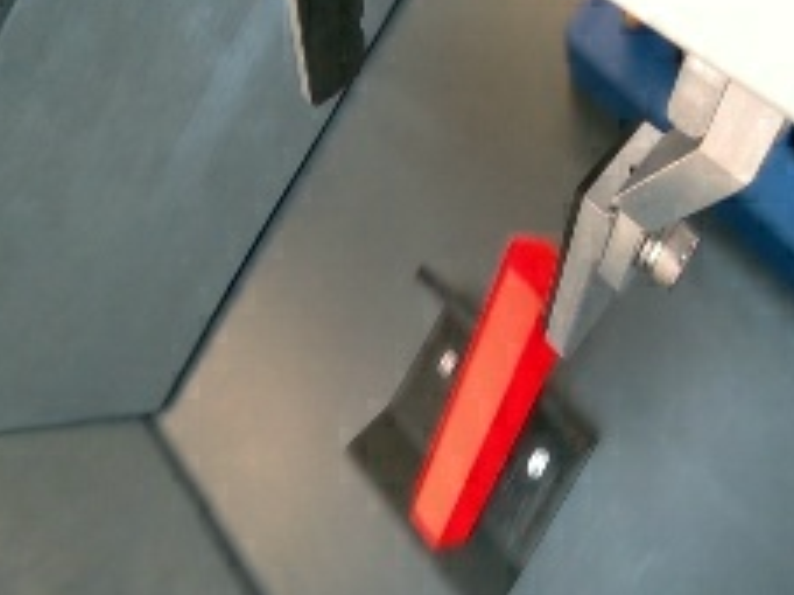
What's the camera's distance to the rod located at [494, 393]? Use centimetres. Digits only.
27.3
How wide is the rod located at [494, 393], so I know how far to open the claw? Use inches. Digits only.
1.5
